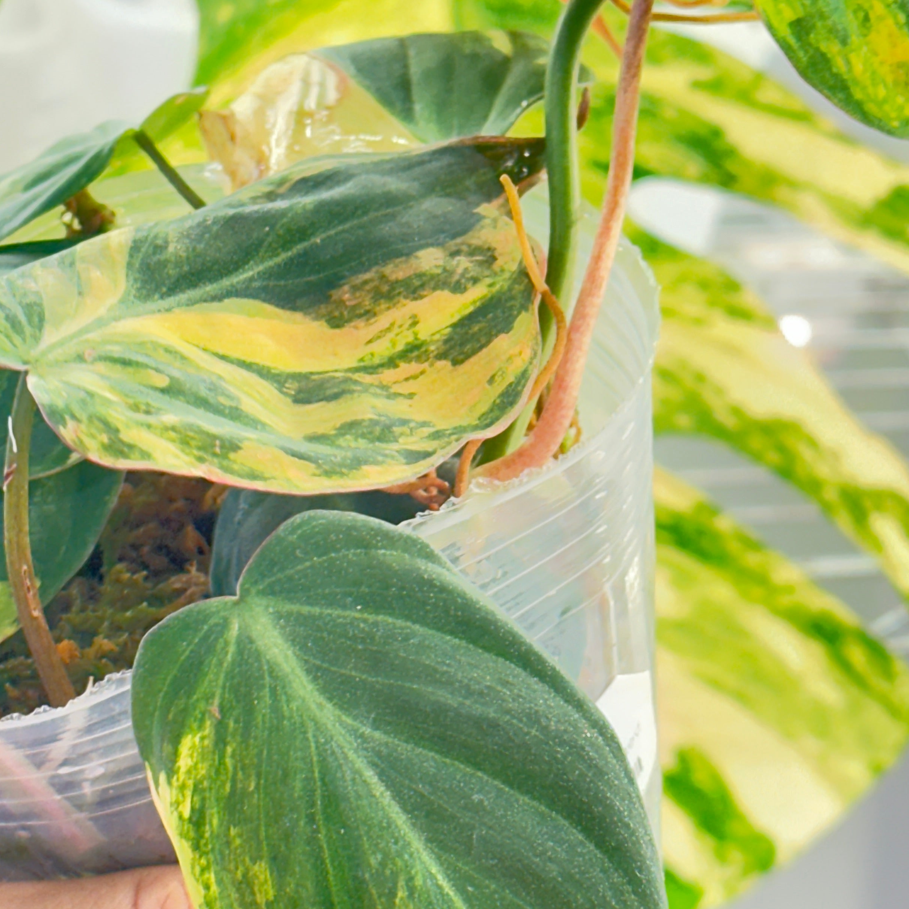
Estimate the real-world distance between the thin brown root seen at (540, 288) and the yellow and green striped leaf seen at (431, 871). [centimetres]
about 7.5 centimeters
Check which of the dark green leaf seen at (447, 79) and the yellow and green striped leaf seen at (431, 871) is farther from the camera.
the dark green leaf
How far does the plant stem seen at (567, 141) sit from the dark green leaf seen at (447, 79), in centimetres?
about 4.7 centimeters
